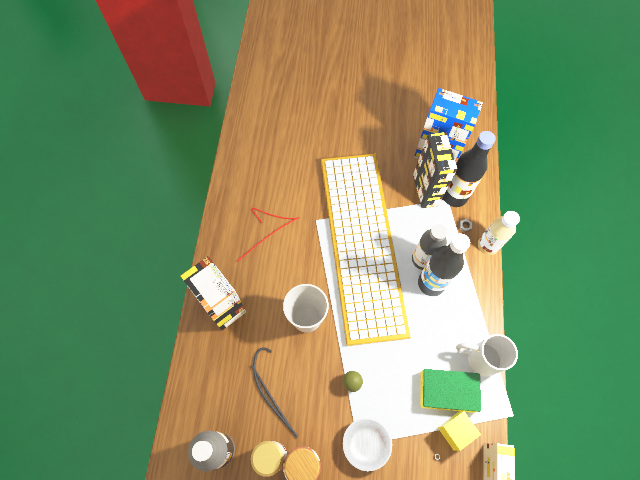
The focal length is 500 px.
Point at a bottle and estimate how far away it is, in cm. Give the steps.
Position in the image: (469, 171)
Opposite edges: (458, 161), (482, 176)
Size in the image = √((482 − 458)² + (176 − 161)²) = 28 px
Actual size ≈ 5.8 cm
Depth = focal length × actual size ÷ size in the image = 500 × 5.8 ÷ 28 = 103.6 cm
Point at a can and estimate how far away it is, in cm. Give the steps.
Position in the image: (268, 458)
Opposite edges: (251, 459), (284, 459)
Size in the image = 284 − 251 = 33 px
Actual size ≈ 5.3 cm
Depth = focal length × actual size ÷ size in the image = 500 × 5.3 ÷ 33 = 80.3 cm
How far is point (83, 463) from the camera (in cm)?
177.2
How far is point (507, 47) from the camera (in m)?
2.514
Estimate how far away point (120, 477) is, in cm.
175.6
